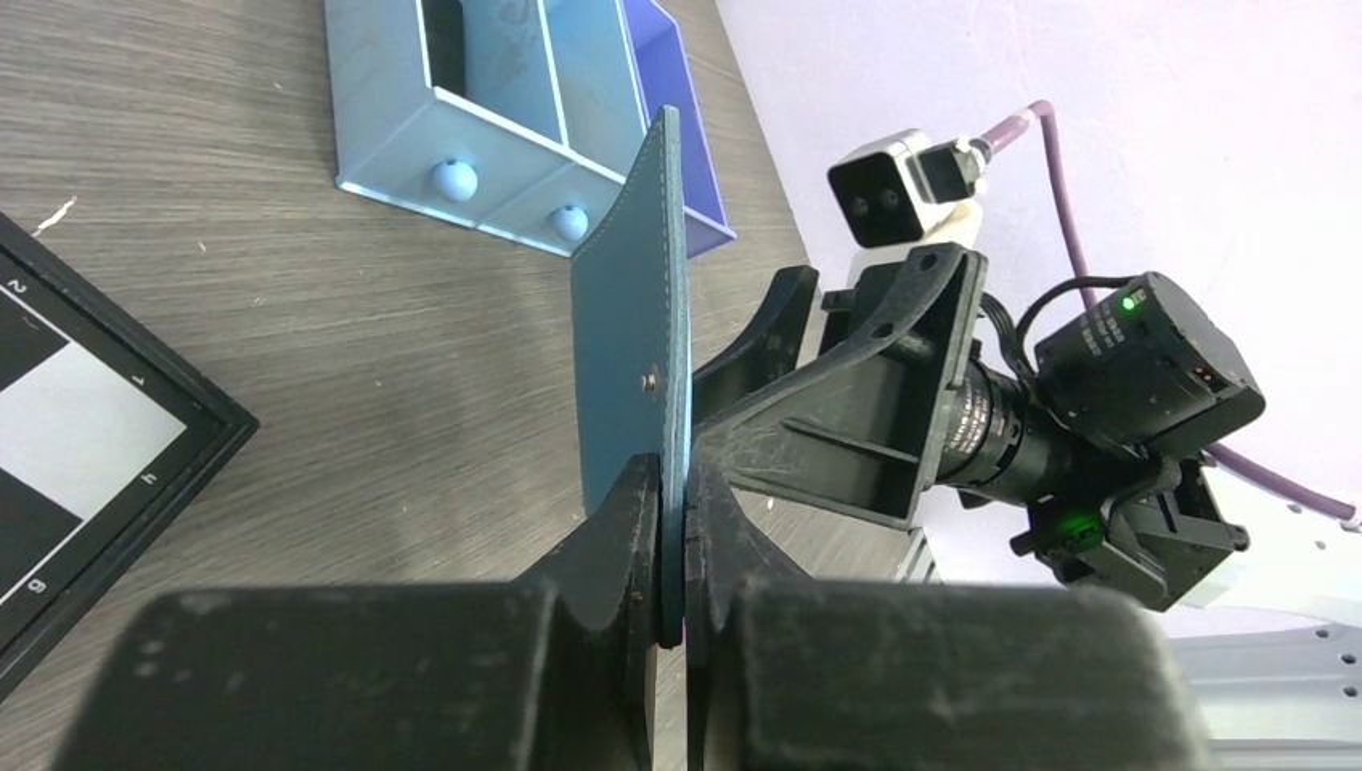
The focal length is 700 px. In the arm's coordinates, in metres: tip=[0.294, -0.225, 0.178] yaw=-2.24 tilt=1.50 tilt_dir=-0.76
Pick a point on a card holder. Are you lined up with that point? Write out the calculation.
Card holder: at (630, 339)
Spot straight below the gripper: (287, 604)
Offset right in the picture: about -0.018 m, after correcting for the viewing angle (in raw pixels, the point is right of the landing spot)
Offset up in the picture: about 0.023 m
Picture right, in the arm's axes = (cos(yaw), sin(yaw)) = (cos(-2.24), sin(-2.24)) = (-0.620, -0.784)
Picture up, in the arm's axes = (-sin(yaw), cos(yaw)) = (0.784, -0.620)
Move = offset right * picture right + offset up * picture up = -0.018 * (-0.620, -0.784) + 0.023 * (0.784, -0.620) = (0.029, 0.000) m
Goal = tip + move = (0.294, -0.225) + (0.029, 0.000) = (0.323, -0.225) m
Length of the move = sqrt(0.029^2 + 0.000^2) = 0.029 m
Lined up (within 0.02 m)? 0.029 >= 0.02, so no
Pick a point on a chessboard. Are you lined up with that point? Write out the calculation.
Chessboard: at (81, 434)
Spot straight below the gripper: (287, 604)
Offset right in the picture: about -0.075 m
Offset up in the picture: about 0.024 m
Picture right, in the arm's axes = (cos(yaw), sin(yaw)) = (cos(-2.24), sin(-2.24)) = (-0.620, -0.784)
Picture up, in the arm's axes = (-sin(yaw), cos(yaw)) = (0.784, -0.620)
Move = offset right * picture right + offset up * picture up = -0.075 * (-0.620, -0.784) + 0.024 * (0.784, -0.620) = (0.065, 0.044) m
Goal = tip + move = (0.294, -0.225) + (0.065, 0.044) = (0.359, -0.181) m
Length of the move = sqrt(0.065^2 + 0.044^2) = 0.078 m
Lined up (within 0.02 m)? 0.078 >= 0.02, so no
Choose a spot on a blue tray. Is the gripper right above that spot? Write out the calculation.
Blue tray: at (482, 145)
Spot straight below the gripper: (287, 604)
Offset right in the picture: about -0.007 m, after correcting for the viewing angle (in raw pixels, the point is right of the landing spot)
Offset up in the picture: about 0.179 m
Picture right, in the arm's axes = (cos(yaw), sin(yaw)) = (cos(-2.24), sin(-2.24)) = (-0.620, -0.784)
Picture up, in the arm's axes = (-sin(yaw), cos(yaw)) = (0.784, -0.620)
Move = offset right * picture right + offset up * picture up = -0.007 * (-0.620, -0.784) + 0.179 * (0.784, -0.620) = (0.145, -0.105) m
Goal = tip + move = (0.294, -0.225) + (0.145, -0.105) = (0.439, -0.330) m
Length of the move = sqrt(0.145^2 + (-0.105)^2) = 0.179 m
Lined up (within 0.02 m)? 0.179 >= 0.02, so no
